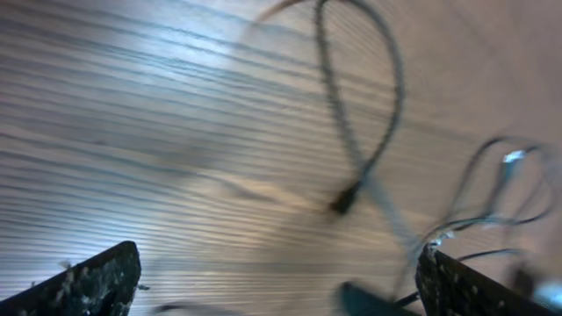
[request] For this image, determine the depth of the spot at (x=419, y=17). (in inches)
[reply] 9.9 inches
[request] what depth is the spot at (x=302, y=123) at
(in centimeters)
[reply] 22.5 centimeters
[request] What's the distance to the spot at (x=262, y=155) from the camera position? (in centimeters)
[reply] 21.6 centimeters
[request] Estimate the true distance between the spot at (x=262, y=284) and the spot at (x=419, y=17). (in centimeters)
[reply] 28.0 centimeters
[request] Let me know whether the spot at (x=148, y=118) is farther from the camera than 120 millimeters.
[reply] yes
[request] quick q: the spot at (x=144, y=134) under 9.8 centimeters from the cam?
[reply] no
